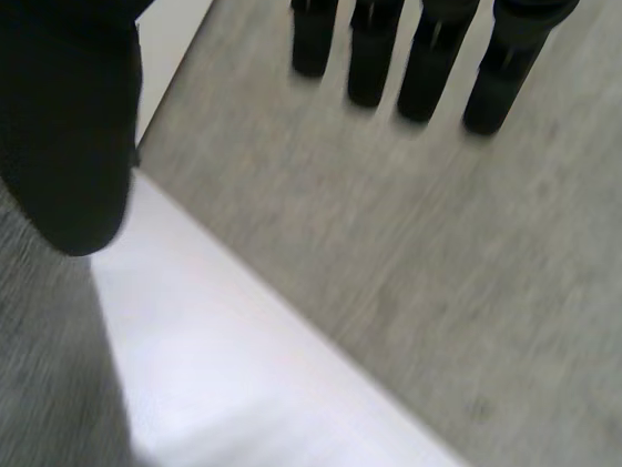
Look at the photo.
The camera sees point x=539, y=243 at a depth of 56.4 cm.
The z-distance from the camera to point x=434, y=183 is 63.0 cm.
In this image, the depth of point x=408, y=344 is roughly 63.2 cm.
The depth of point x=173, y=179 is 86.1 cm.
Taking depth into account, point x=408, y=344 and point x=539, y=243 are 22.2 cm apart.
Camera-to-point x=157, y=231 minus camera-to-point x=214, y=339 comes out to 18.8 cm.
